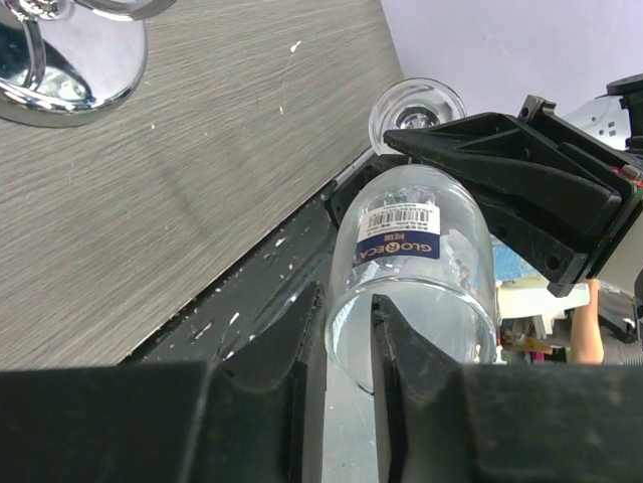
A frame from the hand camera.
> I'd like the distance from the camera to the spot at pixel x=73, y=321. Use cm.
28.4
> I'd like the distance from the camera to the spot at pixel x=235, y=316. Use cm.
38.7
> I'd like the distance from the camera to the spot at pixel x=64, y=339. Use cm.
27.9
